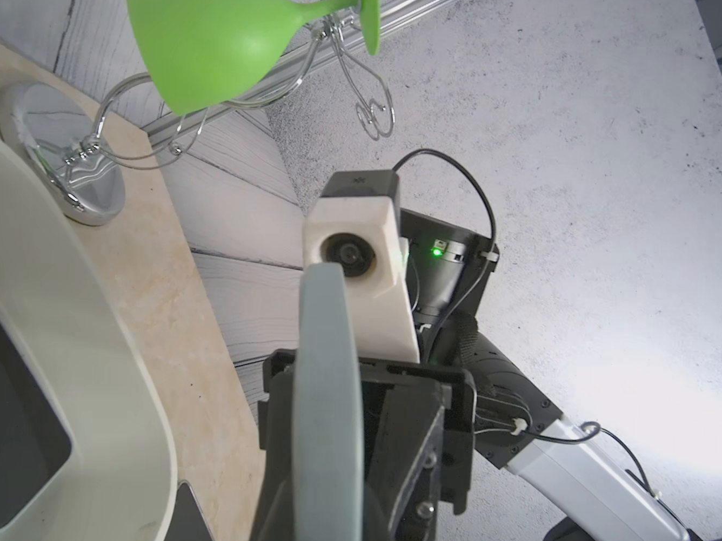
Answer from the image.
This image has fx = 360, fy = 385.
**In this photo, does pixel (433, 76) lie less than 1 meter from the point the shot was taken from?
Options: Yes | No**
Yes

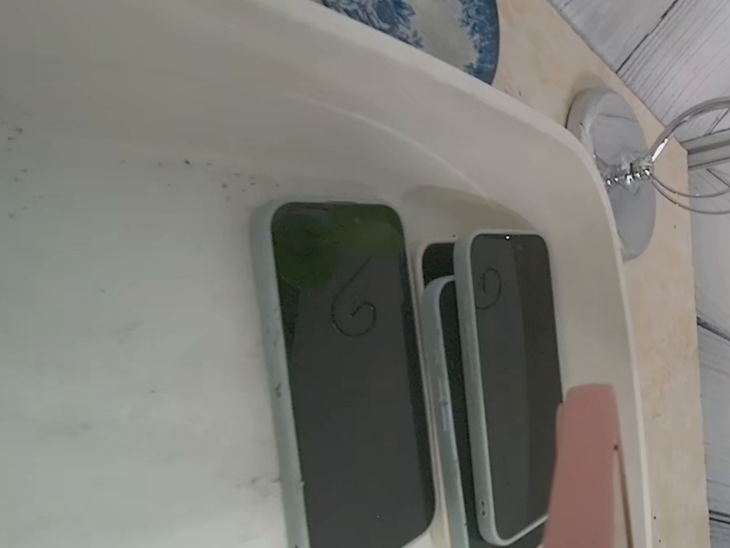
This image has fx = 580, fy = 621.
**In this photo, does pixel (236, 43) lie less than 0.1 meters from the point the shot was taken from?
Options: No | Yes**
No

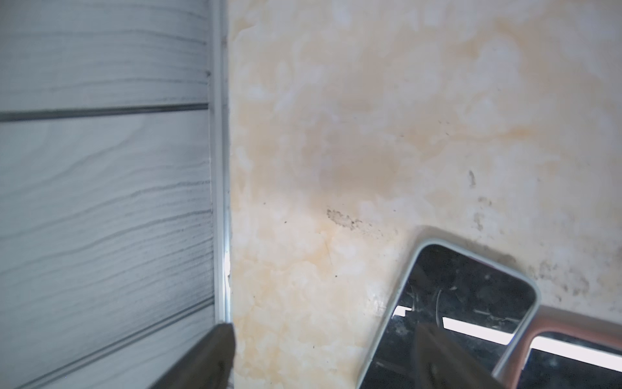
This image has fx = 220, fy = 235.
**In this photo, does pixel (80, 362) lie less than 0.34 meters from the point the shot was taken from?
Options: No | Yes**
Yes

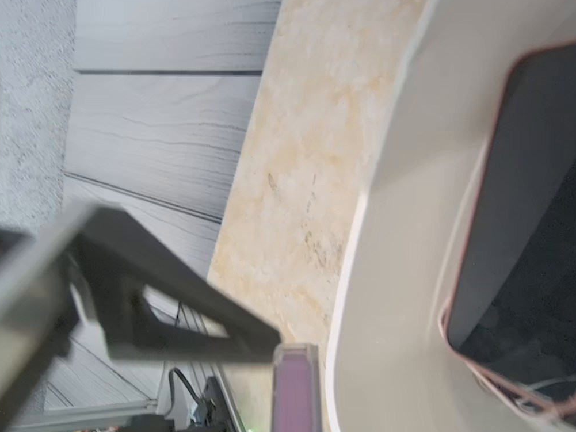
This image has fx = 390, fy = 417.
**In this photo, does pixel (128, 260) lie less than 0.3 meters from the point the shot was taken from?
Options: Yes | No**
Yes

